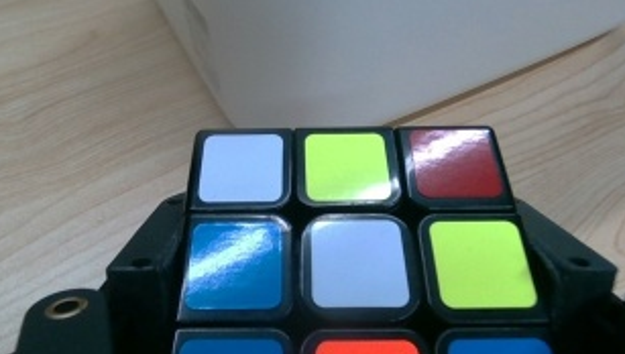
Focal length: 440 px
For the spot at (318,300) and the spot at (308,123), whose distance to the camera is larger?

The spot at (308,123)

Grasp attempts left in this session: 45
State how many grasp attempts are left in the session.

45 grasp attempts

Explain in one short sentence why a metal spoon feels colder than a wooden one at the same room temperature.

Metal conducts heat away from your hand faster than wood does.

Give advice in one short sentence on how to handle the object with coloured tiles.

Grip it evenly on opposite sides with gentle pressure so its layers don't twist out of line.

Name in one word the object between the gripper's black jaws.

Cube

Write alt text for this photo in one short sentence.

A scrambled puzzle cube with colourful tiles sits between black gripper jaws above a pale wood-grain surface.

